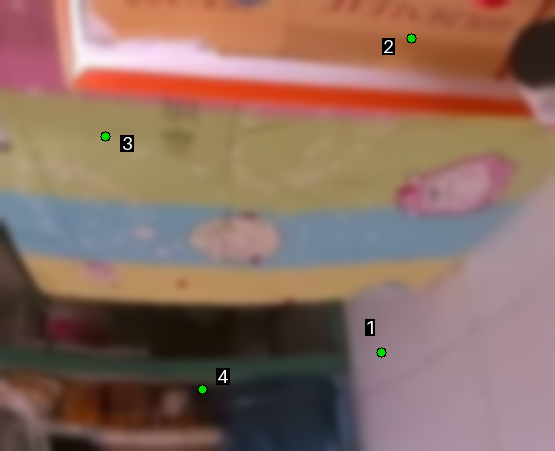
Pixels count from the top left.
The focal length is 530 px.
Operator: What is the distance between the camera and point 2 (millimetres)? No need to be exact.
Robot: 280 mm
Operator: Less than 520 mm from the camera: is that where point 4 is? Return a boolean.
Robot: false
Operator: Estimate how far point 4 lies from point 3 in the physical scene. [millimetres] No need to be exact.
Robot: 903 mm
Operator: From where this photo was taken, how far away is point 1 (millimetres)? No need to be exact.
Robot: 945 mm
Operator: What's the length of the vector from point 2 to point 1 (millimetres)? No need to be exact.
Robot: 755 mm
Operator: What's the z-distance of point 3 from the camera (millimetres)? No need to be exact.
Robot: 342 mm
